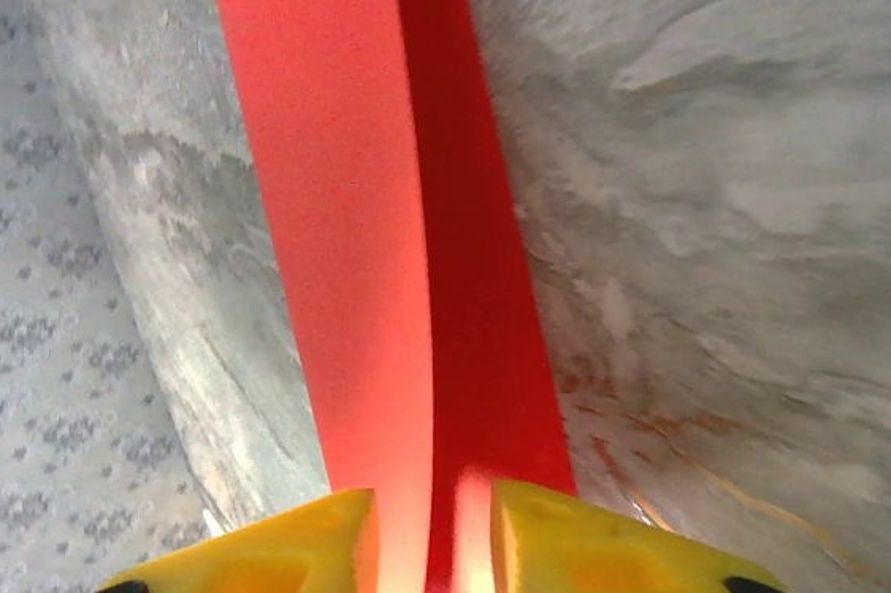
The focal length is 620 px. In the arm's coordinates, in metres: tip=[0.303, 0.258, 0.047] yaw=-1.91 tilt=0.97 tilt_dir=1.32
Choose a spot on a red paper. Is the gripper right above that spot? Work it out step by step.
Red paper: at (360, 84)
Where the gripper would land: (583, 427)
Error right in the picture ≈ -0.057 m
Error up in the picture ≈ 0.051 m
Picture right, in the arm's axes = (cos(yaw), sin(yaw)) = (cos(-1.91), sin(-1.91)) = (-0.333, -0.943)
Picture up, in the arm's axes = (-sin(yaw), cos(yaw)) = (0.943, -0.333)
Move = error right · picture right + error up · picture up = -0.057 · (-0.333, -0.943) + 0.051 · (0.943, -0.333) = (0.067, 0.037) m
Target = tip + move = (0.303, 0.258) + (0.067, 0.037) = (0.370, 0.295) m
Distance to move = √(0.067² + 0.037²) = 0.077 m
Lined up (within 0.02 m)? 0.077 ≥ 0.02, so no
